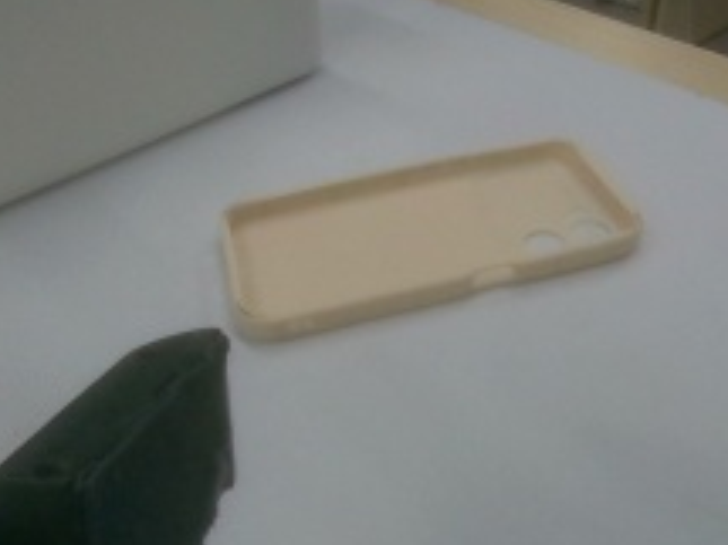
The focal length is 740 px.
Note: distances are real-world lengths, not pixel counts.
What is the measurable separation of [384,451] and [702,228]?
169mm

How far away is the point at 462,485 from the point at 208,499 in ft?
0.48

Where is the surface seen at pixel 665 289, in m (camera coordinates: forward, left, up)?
(0.274, -0.117, -0.006)

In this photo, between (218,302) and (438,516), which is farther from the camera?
(218,302)

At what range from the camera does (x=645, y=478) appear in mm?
215

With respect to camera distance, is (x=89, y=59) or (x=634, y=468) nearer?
(x=634, y=468)

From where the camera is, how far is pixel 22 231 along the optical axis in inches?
13.54

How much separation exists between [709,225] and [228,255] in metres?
0.20

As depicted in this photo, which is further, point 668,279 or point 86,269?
point 86,269

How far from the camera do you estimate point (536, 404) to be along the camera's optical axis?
0.792 feet

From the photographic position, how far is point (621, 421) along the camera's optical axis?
23.1 centimetres

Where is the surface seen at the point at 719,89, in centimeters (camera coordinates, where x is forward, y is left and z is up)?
(42.7, -21.4, 11.0)

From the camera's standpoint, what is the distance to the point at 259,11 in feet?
1.26

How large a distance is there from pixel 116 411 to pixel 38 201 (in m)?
0.31

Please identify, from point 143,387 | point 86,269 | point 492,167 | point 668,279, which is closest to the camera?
point 143,387

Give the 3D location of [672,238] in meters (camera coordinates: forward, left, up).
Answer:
(0.296, -0.129, 0.014)

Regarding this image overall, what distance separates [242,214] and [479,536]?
0.594 feet

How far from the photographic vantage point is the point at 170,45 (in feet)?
1.20

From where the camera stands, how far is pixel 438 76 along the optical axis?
0.42 m

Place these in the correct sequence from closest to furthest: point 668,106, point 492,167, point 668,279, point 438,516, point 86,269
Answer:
point 438,516
point 668,279
point 86,269
point 492,167
point 668,106

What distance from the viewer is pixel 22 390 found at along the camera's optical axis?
0.896 ft

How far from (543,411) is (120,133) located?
0.24 meters

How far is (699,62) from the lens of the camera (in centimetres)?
45.7
